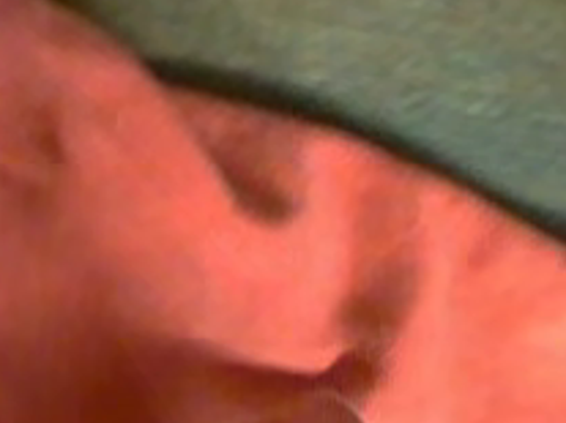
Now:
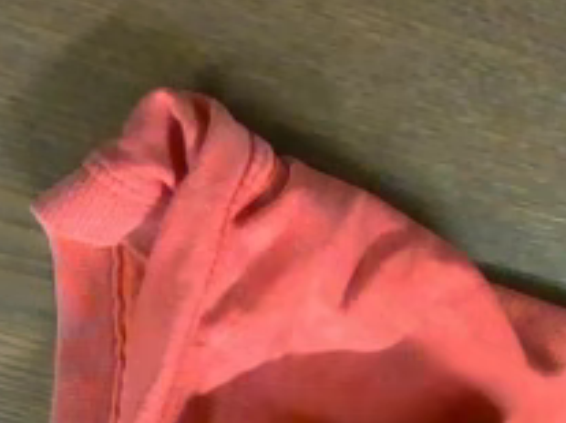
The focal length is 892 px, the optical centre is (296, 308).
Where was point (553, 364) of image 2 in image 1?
[282, 207]
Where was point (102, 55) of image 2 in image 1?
out of view
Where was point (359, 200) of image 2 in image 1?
out of view
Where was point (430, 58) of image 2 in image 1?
out of view
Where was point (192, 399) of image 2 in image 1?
out of view
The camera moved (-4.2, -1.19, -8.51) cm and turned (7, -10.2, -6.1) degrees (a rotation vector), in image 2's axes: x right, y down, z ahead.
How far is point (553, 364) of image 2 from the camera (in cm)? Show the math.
Same point in image 1: (282, 207)
Lens distortion: small
Corrected for the turn = (282, 207) rotated by (-7, 10.2, 6.1) degrees = (447, 323)
Disparity in x = 447 − 553 = -106 px
Pixels from centre = 447 − 296 = 151 px
Depth = (focal length × move right − pixels from centre × move ahead) / disparity = (892 × (-4.2) − 151 × (-8.51)) / (-106) = (-3746.4 − (-1285.01)) / (-106) = -2461.39 / (-106) = 23.2 cm
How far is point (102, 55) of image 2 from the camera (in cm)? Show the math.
Same point in image 1: out of view, so can't triangulate
Depth ≈ 21.2 cm
